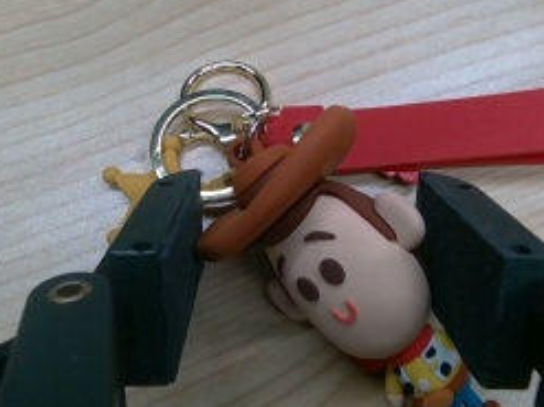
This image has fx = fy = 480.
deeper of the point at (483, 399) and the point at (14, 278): the point at (14, 278)
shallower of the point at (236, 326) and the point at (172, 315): the point at (172, 315)
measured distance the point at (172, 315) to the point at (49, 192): 6.2 centimetres
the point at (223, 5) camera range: 13.7 centimetres
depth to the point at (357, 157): 11.8 centimetres
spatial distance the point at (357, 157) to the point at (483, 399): 5.8 centimetres
